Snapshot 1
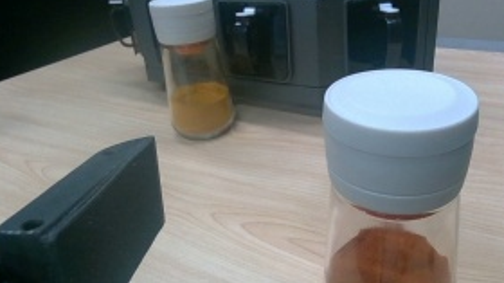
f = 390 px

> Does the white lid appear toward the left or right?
right
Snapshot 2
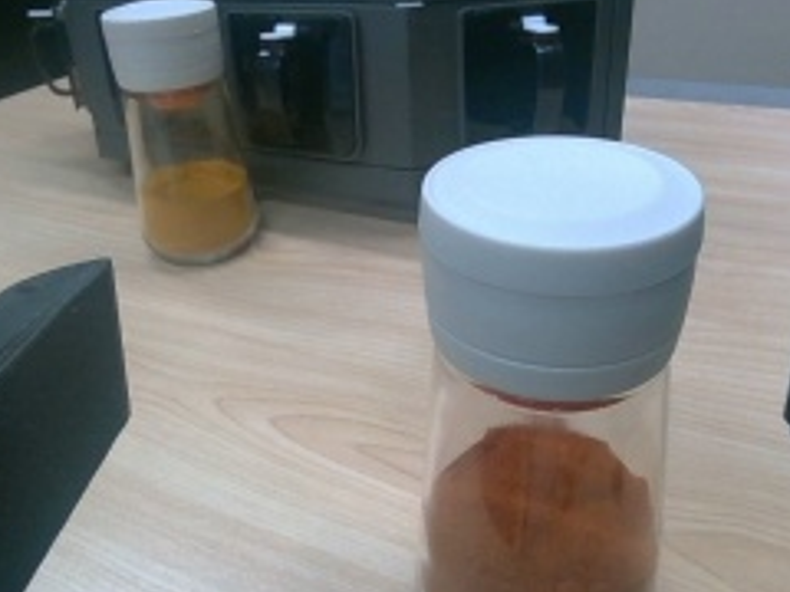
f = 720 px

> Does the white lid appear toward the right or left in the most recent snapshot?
right
